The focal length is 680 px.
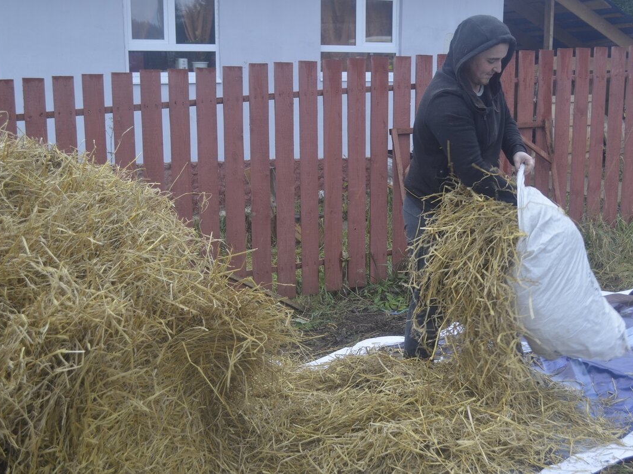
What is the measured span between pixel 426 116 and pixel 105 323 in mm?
1864

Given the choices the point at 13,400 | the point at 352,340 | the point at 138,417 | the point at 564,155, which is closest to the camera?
the point at 13,400

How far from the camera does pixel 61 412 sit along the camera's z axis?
2.04 meters

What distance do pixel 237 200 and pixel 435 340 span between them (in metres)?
2.08

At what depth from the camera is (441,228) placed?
10.2 ft

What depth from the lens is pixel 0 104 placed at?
4.29 meters

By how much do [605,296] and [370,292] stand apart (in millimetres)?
1734

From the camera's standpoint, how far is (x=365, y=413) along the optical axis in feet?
9.96

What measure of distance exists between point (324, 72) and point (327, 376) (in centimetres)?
242

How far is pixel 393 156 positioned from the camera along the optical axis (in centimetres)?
523

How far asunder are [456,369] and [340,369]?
697 millimetres

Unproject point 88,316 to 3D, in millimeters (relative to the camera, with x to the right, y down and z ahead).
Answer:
(-656, 230, 1970)

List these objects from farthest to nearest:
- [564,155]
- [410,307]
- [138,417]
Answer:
[564,155]
[410,307]
[138,417]

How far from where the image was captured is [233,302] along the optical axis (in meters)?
2.40

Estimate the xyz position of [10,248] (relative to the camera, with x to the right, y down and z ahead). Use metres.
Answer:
(-0.93, 0.03, 2.09)

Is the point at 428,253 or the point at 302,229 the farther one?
the point at 302,229

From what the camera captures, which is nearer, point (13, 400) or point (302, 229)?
point (13, 400)

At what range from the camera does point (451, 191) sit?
10.4 feet

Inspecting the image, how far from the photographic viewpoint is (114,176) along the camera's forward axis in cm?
266

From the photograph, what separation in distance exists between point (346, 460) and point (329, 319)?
221cm

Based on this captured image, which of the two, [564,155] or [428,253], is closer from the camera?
[428,253]

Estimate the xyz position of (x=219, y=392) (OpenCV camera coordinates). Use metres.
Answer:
(-0.37, 0.59, 2.58)

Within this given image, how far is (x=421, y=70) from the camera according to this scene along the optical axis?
5.34 m
